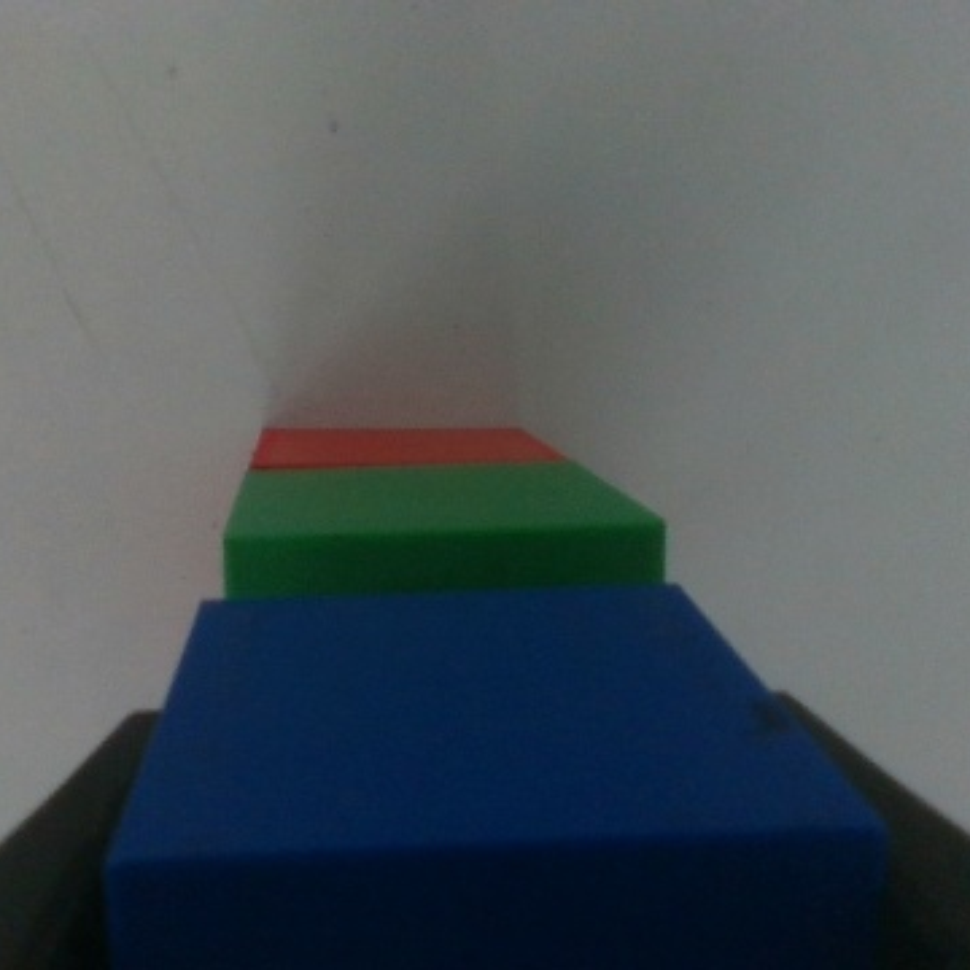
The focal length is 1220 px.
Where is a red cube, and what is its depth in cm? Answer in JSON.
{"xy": [400, 448], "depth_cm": 21.6}
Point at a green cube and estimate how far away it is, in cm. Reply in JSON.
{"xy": [445, 526], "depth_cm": 15.9}
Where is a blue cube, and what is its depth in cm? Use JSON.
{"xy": [489, 782], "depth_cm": 10.0}
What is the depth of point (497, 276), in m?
0.23
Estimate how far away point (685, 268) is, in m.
0.23
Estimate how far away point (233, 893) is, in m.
0.09
